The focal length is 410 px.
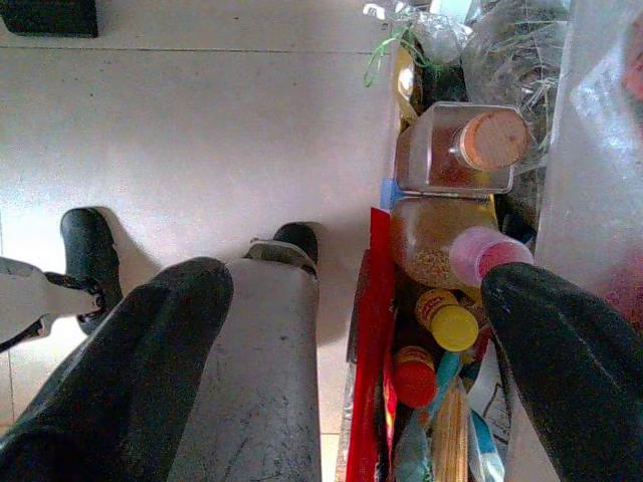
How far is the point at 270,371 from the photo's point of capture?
0.441ft

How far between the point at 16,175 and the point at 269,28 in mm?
428

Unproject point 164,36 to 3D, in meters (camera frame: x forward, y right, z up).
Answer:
(0.568, -0.221, 0.280)

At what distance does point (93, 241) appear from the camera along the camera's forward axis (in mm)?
603

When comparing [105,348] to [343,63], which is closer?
[105,348]

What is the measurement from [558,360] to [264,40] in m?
0.594

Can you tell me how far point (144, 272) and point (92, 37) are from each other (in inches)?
13.41

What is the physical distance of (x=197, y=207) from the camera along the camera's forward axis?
0.608m

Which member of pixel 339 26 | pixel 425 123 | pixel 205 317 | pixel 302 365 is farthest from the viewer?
pixel 339 26

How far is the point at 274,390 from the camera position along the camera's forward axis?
126mm

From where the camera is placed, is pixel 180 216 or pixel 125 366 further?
pixel 180 216

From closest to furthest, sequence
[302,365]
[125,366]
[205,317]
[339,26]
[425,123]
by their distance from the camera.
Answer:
[125,366] < [205,317] < [302,365] < [425,123] < [339,26]

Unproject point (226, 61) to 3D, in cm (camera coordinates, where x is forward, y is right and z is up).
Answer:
(57.6, -13.6, 24.7)

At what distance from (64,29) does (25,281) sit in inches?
13.80

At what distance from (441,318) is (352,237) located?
324 mm

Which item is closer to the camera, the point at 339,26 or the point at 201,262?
the point at 201,262

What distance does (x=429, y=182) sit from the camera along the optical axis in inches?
11.86

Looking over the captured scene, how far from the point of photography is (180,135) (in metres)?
0.591

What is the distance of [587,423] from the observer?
66 millimetres

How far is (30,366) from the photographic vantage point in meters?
0.649

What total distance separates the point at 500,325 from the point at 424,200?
0.792 ft

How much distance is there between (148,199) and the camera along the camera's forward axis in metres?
0.605

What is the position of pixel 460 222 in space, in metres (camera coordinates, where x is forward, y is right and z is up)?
(0.305, 0.103, 0.010)
